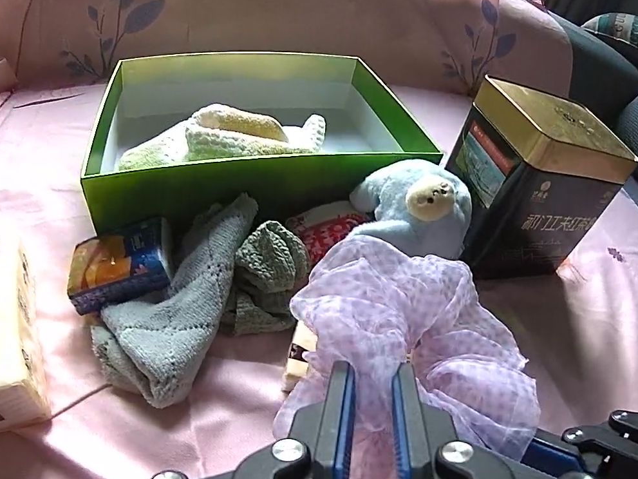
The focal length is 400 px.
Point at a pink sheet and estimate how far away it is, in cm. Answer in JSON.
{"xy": [610, 335], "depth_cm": 32.9}
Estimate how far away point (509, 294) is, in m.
0.327
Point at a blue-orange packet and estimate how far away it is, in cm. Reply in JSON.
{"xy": [113, 268], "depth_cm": 19.9}
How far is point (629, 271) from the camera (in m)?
0.426
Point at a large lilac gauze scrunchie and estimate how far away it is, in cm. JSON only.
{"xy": [375, 305], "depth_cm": 12.8}
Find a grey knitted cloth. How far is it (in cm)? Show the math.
Pixel: (271, 265)
Opposite edges: (257, 333), (280, 223)
Size in the image = √((280 − 257)² + (333 − 223)²) = 112 px
Actual size ≈ 6.8 cm
Depth = focal length × actual size ÷ size in the image = 400 × 6.8 ÷ 112 = 24.3 cm
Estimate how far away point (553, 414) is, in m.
0.254
